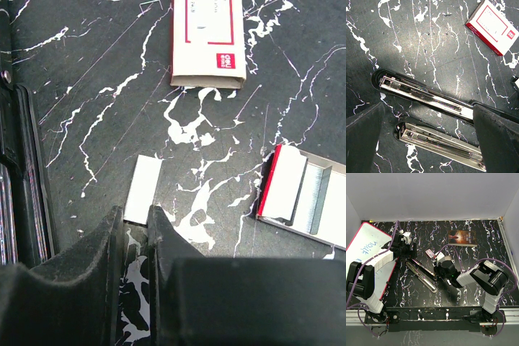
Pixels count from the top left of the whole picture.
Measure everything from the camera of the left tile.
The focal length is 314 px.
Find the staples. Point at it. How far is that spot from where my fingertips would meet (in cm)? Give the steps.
Where the fingertips would meet: pixel (135, 213), depth ~ 14.9 cm
Staples: pixel (143, 184), depth ~ 15.7 cm
Forward = object depth - fingertip depth = 15.7 - 14.9 = 0.8 cm
Right of the fingertips ~ 0.4 cm
Down from the fingertips ~ -1.4 cm
Distance = sqrt(forward**2 + right**2 + down**2) = sqrt(0.8**2 + 0.4**2 + (-1.4)**2) = 1.7 cm
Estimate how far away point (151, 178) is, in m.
0.158
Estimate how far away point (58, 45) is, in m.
0.176
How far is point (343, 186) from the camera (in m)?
0.154
